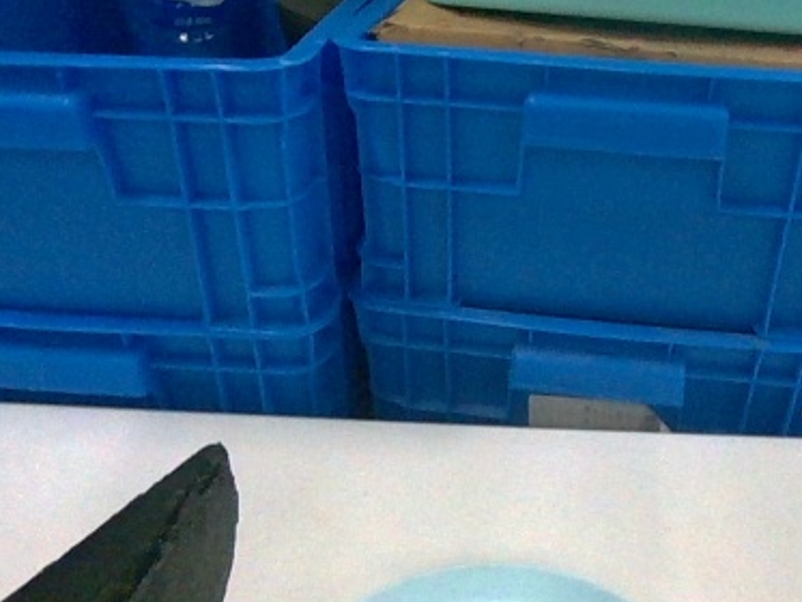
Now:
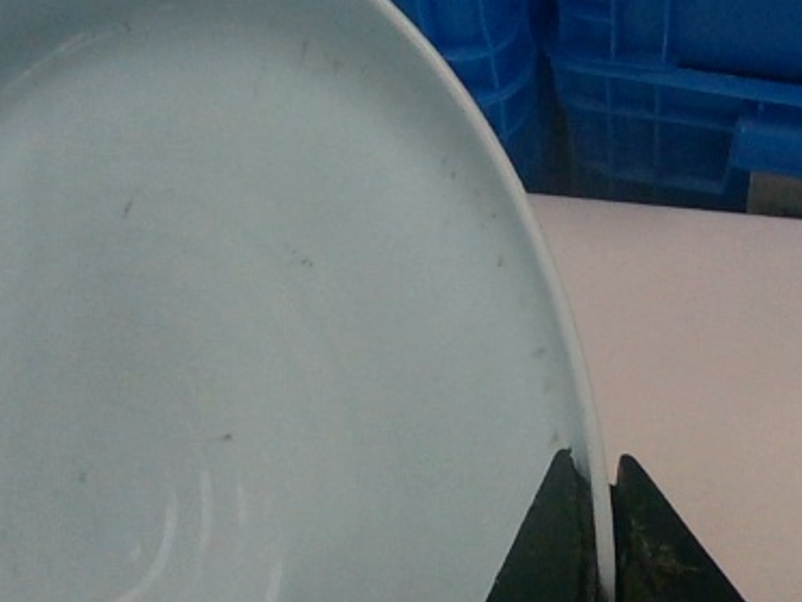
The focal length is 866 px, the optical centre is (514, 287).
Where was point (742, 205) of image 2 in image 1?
[524, 423]
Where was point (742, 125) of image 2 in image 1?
[517, 352]
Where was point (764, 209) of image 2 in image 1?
[543, 425]
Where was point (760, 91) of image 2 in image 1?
[528, 321]
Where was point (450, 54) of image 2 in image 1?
[266, 292]
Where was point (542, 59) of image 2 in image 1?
[347, 303]
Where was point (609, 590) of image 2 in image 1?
on the gripper
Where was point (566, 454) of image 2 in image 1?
on the gripper
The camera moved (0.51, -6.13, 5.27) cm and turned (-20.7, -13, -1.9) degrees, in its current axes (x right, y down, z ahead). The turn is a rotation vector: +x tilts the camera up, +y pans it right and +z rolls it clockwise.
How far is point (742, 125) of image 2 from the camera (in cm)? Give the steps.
Match in image 1: (517, 352)
Lens distortion: small
With the camera's turn undone = (517, 352) rotated by (20.7, 13, 1.9) degrees = (727, 32)
Shift in y = 32 − 125 = -93 px
Pixels from centre = 32 − 287 = -255 px
Depth = (focal length × move down − pixels from centre × move ahead) / shift = (866 × (-6.13) − (-255) × 5.27) / (-93) = (-5308.58 − (-1343.85)) / (-93) = -3964.73 / (-93) = 42.6 cm
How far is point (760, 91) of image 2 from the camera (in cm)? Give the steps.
Match in image 1: (528, 321)
Lens distortion: small
With the camera's turn undone = (528, 321) rotated by (20.7, 13, 1.9) degrees = (742, -3)
Shift in y = -3 − 91 = -94 px
Pixels from centre = -3 − 287 = -290 px
Depth = (focal length × move down − pixels from centre × move ahead) / shift = (866 × (-6.13) − (-290) × 5.27) / (-94) = (-5308.58 − (-1528.3)) / (-94) = -3780.28 / (-94) = 40.2 cm
